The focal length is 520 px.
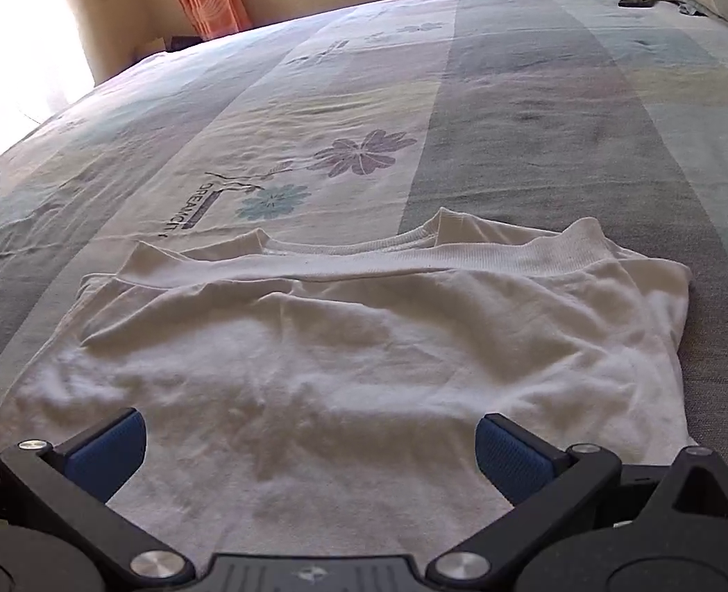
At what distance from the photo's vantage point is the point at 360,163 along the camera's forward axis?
0.50 metres

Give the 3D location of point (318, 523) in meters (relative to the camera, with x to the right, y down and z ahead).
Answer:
(-0.019, 0.102, 0.216)

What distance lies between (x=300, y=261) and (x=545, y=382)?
0.648ft

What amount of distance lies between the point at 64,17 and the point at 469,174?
96.38 inches

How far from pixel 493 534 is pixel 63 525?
2.40 inches

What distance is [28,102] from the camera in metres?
1.79

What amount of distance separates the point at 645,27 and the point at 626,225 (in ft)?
2.14

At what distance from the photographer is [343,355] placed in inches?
11.12

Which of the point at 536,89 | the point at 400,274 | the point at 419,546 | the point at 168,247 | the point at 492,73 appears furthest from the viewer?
the point at 492,73

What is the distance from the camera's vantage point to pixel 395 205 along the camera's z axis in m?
0.42

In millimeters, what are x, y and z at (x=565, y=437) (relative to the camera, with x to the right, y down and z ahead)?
(91, 62, 212)

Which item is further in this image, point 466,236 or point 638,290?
point 466,236

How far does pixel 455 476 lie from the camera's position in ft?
0.72

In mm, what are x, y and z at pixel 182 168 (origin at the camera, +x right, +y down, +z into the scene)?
(-223, -160, 603)

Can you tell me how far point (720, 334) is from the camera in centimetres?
24.4

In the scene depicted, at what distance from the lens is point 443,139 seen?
499mm

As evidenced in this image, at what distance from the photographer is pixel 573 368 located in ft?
0.77

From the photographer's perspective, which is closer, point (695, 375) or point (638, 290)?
point (695, 375)

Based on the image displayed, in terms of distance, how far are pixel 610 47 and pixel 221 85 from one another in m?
0.70

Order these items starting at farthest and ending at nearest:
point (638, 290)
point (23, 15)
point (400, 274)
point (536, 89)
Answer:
point (23, 15) > point (536, 89) > point (400, 274) > point (638, 290)

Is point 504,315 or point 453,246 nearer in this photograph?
point 504,315

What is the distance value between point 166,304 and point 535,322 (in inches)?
9.68

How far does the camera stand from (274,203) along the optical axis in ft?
1.57
